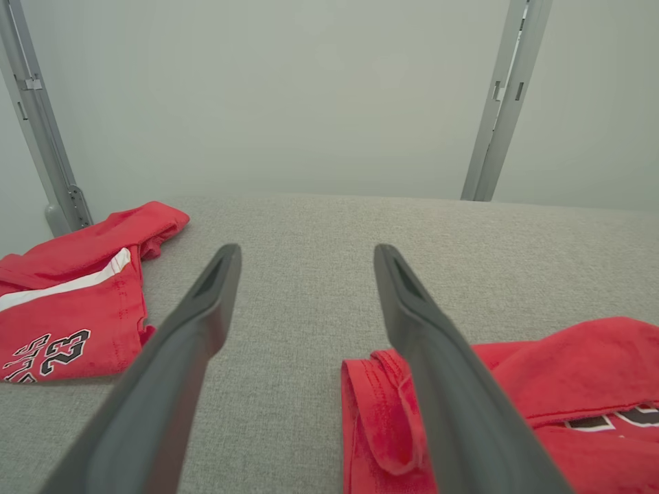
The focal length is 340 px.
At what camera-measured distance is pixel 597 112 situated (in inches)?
28.37

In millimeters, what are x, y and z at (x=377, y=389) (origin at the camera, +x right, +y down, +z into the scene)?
(28, 84, 204)

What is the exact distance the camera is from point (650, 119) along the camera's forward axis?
727 millimetres

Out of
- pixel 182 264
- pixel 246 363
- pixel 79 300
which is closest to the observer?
pixel 246 363

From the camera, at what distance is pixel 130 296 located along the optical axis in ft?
0.87

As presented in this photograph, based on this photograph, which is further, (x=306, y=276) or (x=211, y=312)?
(x=306, y=276)

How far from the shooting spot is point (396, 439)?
0.18 meters

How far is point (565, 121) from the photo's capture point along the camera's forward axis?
73.1 centimetres

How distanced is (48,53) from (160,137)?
28.6 cm

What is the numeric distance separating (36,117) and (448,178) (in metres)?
0.92

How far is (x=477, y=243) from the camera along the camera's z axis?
38.2 centimetres

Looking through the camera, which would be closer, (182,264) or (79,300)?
(79,300)

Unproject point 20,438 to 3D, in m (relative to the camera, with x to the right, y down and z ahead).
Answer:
(-0.190, 0.120, 0.183)

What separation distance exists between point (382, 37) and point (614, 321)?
2.009 feet

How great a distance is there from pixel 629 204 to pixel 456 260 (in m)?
0.75

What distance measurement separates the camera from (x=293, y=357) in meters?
0.24

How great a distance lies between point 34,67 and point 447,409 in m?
0.96

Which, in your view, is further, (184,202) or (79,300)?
(184,202)

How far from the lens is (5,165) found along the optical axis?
54.8 cm

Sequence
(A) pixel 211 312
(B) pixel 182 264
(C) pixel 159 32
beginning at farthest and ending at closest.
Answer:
(C) pixel 159 32
(B) pixel 182 264
(A) pixel 211 312

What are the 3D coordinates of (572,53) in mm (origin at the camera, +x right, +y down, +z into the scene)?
(468, -373, 662)

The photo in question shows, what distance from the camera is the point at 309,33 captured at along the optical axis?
0.64 metres

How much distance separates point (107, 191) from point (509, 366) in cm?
92.8
